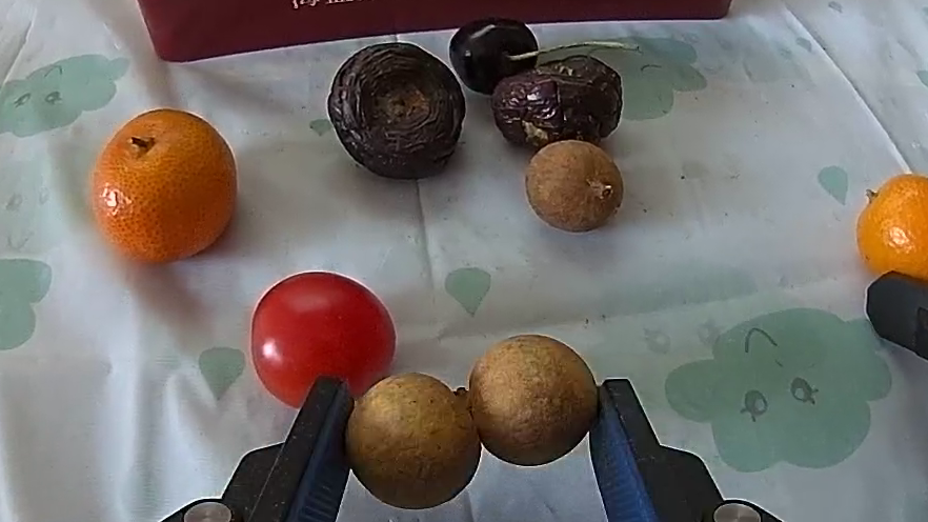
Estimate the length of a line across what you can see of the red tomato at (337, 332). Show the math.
Real span ≈ 3.0 cm
Endpoints: (252, 348), (392, 323)
Apparent span = √((392 − 252)² + (348 − 323)²) = 142 px
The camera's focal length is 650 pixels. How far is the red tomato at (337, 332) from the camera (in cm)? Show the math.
Distance from the camera = focal length × real span ÷ apparent span = 650 × 3.0 ÷ 142 = 13.7 cm
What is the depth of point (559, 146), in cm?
16.5
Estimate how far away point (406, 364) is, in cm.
14.9
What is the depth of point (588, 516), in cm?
12.9
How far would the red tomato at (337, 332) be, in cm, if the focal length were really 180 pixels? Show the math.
Distance from the camera = focal length × real span ÷ apparent span = 180 × 3.0 ÷ 142 = 3.8 cm
